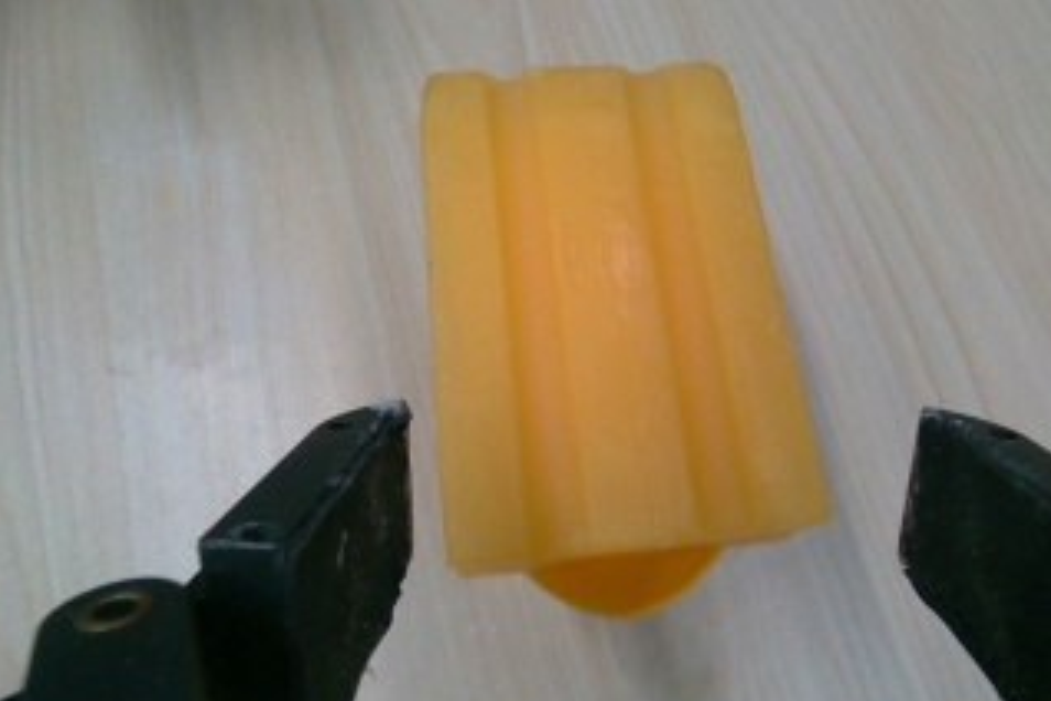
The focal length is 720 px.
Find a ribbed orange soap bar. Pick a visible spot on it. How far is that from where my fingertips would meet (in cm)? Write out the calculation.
Where the fingertips would meet: pixel (644, 434), depth ≈ 11.2 cm
Ribbed orange soap bar: pixel (629, 441), depth ≈ 13.4 cm
Forward = object depth - fingertip depth = 13.4 - 11.2 = 2.2 cm
Right of the fingertips ≈ -0.1 cm
Down from the fingertips ≈ 0.3 cm
Total distance = √(forward² + right² + down²) = √(2.2² + (-0.1)² + 0.3²) = 2.2 cm
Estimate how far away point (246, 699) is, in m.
0.067
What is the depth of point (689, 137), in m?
0.158
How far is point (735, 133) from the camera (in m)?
0.159
